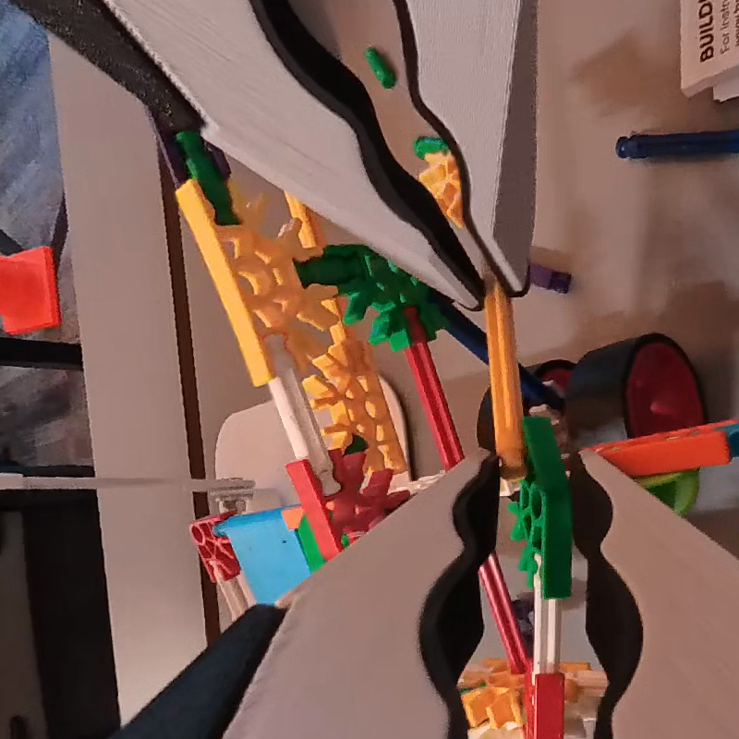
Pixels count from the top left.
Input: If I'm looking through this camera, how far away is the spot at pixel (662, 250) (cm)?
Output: 22.2 cm.
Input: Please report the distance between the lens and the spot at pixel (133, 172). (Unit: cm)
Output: 54.6 cm.
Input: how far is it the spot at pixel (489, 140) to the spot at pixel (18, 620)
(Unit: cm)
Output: 139.7 cm.
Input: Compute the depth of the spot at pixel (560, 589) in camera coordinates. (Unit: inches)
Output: 5.3 in.
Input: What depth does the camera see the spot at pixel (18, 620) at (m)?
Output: 1.329 m.
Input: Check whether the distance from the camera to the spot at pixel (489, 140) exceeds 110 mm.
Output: Yes.
